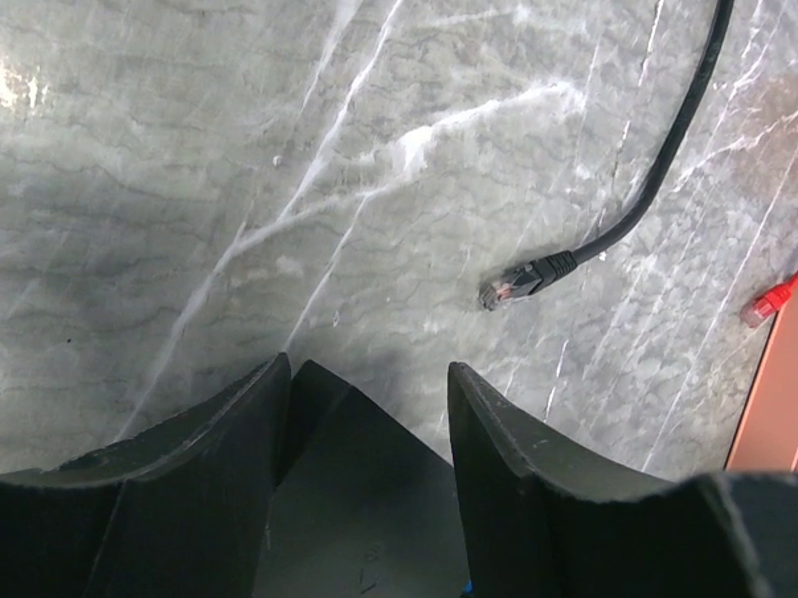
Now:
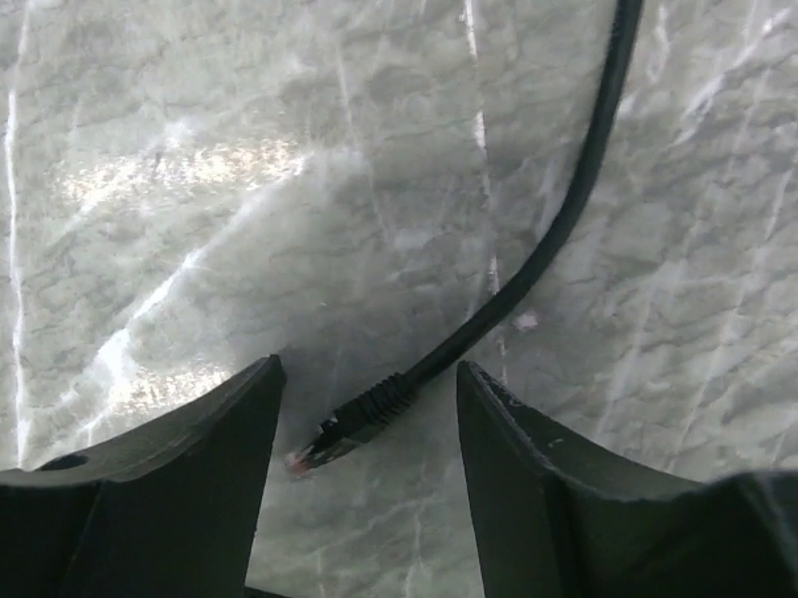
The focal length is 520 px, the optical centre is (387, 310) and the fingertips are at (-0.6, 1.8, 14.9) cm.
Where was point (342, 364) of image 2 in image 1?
[525, 235]
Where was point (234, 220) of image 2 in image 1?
[521, 96]
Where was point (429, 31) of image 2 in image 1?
[631, 59]
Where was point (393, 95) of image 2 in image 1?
[608, 81]
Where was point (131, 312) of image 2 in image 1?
[440, 118]
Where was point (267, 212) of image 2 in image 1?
[537, 104]
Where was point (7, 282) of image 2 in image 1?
[376, 30]
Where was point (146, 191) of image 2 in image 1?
[489, 37]
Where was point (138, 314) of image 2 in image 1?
[443, 122]
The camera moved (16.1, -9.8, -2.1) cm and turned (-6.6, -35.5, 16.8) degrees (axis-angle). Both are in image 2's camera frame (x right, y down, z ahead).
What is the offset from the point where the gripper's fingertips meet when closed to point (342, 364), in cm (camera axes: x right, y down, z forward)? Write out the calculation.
Match in image 1: (525, 235)
Lens distortion: small
With the camera's turn undone = (525, 235) rotated by (6.6, 35.5, -16.8) degrees = (959, -4)
Disparity in x = 959 - 342 = 617 px
Pixels from centre = 959 - 387 = 572 px
Depth = (focal length * move right - pixels from centre * move ahead) / disparity = (520 * 16.1 - 572 * (-2.1)) / 617 = (8372 - (-1201.2)) / 617 = 9573.2 / 617 = 15.5 cm
Right of the camera = (x - centre x) * depth / focal length = (342 - 387) * 15.5 / 520 = -1.3 cm
Down from the camera = (y - centre y) * depth / focal length = (364 - 310) * 15.5 / 520 = 1.6 cm
Offset = (right, down, depth) - fingertips = (-1.3, 1.6, 15.5) - (-0.6, 1.8, 14.9) = (-0.7, -0.2, 0.6) cm
Between the fingers? yes
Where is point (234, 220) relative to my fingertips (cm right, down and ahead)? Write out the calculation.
Match in image 1: (521, 96)
Lens distortion: small
With the camera's turn undone = (521, 96) rotated by (6.6, 35.5, -16.8) degrees = (890, -207)
Disparity in x = 890 - 234 = 656 px
Pixels from centre = 890 - 387 = 503 px
Depth = (focal length * move right - pixels from centre * move ahead) / disparity = (520 * 16.1 - 503 * (-2.1)) / 656 = (8372 - (-1056.3)) / 656 = 9428.3 / 656 = 14.4 cm
Right of the camera = (x - centre x) * depth / focal length = (234 - 387) * 14.4 / 520 = -4.2 cm
Down from the camera = (y - centre y) * depth / focal length = (220 - 310) * 14.4 / 520 = -2.5 cm
Offset = (right, down, depth) - fingertips = (-4.2, -2.5, 14.4) - (-0.6, 1.8, 14.9) = (-3.6, -4.3, -0.5) cm
Between the fingers? no
